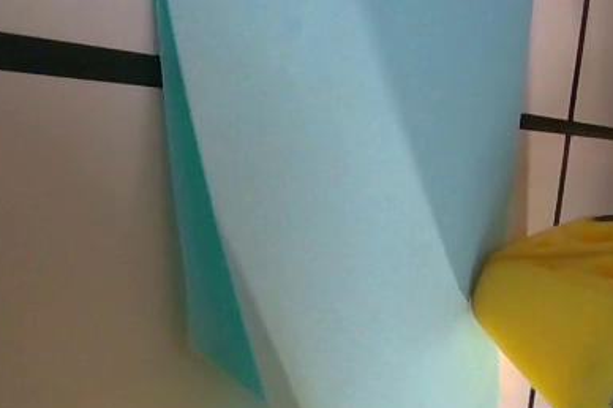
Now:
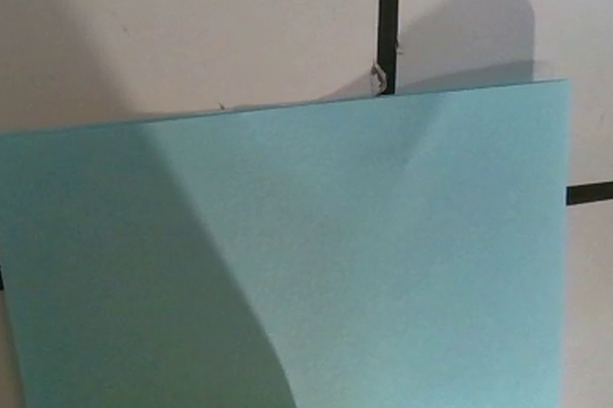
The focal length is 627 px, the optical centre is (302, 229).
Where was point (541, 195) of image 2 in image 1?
[464, 106]
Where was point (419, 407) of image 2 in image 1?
[355, 286]
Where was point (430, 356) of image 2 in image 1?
[366, 238]
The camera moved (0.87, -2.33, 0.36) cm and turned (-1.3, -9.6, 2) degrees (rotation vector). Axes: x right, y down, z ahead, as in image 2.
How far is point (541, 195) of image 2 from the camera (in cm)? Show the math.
In image 1: (464, 106)
Lens distortion: small
With the camera's turn undone = (464, 106) rotated by (1.3, 9.6, -2) degrees = (578, 75)
Shift in y = 75 − 195 = -120 px
Pixels from centre = 75 − 229 = -154 px
Depth = (focal length × move down − pixels from centre × move ahead) / shift = (627 × (-2.33) − (-154) × 0.36) / (-120) = (-1460.91 − (-55.44)) / (-120) = -1405.47 / (-120) = 11.7 cm
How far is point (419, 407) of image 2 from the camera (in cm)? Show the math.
In image 1: (355, 286)
Lens distortion: small
With the camera's turn undone = (355, 286) rotated by (1.3, 9.6, -2) degrees = (465, 269)
Shift in y = 269 − 407 = -138 px
Pixels from centre = 269 − 229 = 40 px
Depth = (focal length × move down − pixels from centre × move ahead) / shift = (627 × (-2.33) − 40 × 0.36) / (-138) = (-1460.91 − 14.4) / (-138) = -1475.31 / (-138) = 10.7 cm
